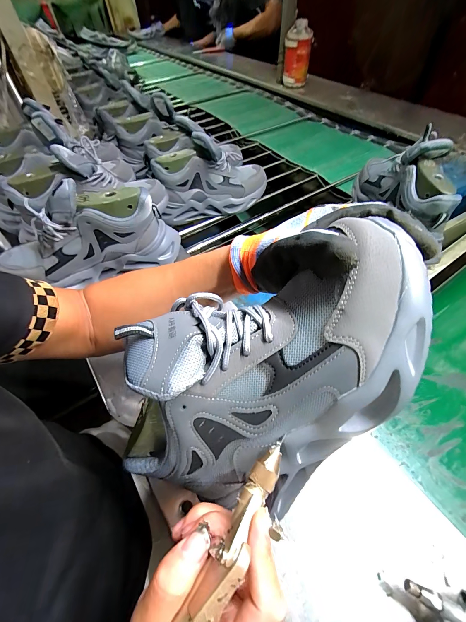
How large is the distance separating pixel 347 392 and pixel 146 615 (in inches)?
6.51

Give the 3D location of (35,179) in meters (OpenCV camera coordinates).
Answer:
(-0.344, -0.228, 0.464)

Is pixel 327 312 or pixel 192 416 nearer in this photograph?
pixel 327 312

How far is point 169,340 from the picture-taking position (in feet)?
0.59

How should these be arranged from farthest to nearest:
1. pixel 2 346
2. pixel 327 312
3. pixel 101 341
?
pixel 101 341
pixel 2 346
pixel 327 312

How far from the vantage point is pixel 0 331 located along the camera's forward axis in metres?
0.21

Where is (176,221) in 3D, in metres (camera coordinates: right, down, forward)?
(-0.139, -0.219, 0.655)

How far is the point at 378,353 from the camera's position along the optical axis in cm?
16.0

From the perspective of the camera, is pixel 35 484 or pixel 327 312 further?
pixel 35 484

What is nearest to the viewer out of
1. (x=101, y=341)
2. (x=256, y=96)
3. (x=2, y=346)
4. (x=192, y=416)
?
(x=192, y=416)

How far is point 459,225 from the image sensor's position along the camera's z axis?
2.287 ft

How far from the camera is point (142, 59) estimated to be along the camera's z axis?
1.89m

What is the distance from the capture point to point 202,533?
164 millimetres

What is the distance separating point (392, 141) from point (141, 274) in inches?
37.61

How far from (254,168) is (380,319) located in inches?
24.65

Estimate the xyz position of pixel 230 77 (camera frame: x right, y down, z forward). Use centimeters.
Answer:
(-1.3, -116.2, 133.0)

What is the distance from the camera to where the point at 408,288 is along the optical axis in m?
0.16

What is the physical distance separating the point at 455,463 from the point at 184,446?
1.078 feet

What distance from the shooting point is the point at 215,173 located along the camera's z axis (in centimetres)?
61.7

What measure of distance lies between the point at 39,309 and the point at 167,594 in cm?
22.6

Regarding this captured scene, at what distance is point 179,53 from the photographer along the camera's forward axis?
173.1 cm

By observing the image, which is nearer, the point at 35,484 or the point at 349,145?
the point at 35,484

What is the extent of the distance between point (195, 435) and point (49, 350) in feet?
0.59
